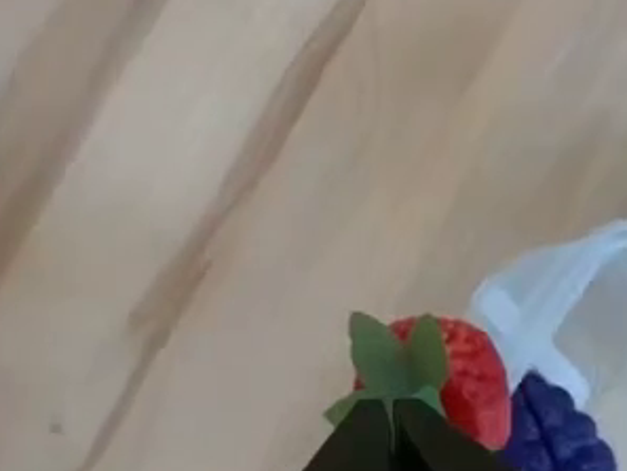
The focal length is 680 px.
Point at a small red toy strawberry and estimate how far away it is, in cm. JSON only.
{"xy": [425, 358], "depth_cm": 12.5}
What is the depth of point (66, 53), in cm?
16.5
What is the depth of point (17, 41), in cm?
16.0
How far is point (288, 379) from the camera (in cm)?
21.8
